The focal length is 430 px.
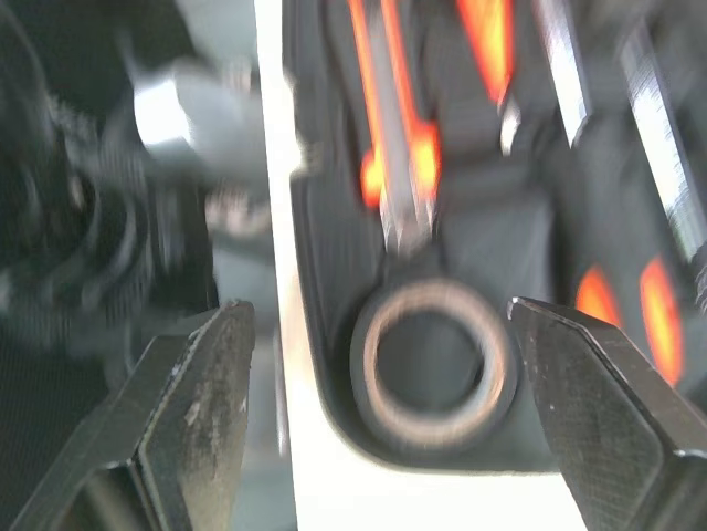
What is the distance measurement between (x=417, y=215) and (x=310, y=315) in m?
0.056

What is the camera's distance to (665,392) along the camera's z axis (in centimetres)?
6.0

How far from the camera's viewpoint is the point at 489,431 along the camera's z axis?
13.8 centimetres

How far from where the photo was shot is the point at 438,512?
15.0cm

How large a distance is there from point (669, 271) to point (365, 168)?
0.110 meters

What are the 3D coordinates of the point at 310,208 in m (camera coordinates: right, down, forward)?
(-0.016, -0.022, 0.169)

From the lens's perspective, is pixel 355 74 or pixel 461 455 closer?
pixel 461 455

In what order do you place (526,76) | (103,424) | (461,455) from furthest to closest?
(526,76), (461,455), (103,424)

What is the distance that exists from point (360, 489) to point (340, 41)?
18.3 centimetres

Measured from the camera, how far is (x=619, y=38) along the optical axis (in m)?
0.160

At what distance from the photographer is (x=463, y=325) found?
148 mm

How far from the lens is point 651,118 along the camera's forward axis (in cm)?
15.1

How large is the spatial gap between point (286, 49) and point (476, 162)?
12.2cm

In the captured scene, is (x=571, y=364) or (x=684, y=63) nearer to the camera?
(x=571, y=364)

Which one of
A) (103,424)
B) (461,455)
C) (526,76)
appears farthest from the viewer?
(526,76)

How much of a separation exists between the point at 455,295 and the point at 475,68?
9.3cm

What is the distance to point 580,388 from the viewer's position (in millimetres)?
73

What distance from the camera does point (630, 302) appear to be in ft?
0.453

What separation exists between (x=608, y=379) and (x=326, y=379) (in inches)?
4.03

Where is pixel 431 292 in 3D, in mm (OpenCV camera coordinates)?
(28, 9, 154)

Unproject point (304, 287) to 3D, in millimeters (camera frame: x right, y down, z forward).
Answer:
(-19, 8, 174)

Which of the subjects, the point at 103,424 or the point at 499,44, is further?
the point at 499,44

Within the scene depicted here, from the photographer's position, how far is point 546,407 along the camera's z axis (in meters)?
0.088
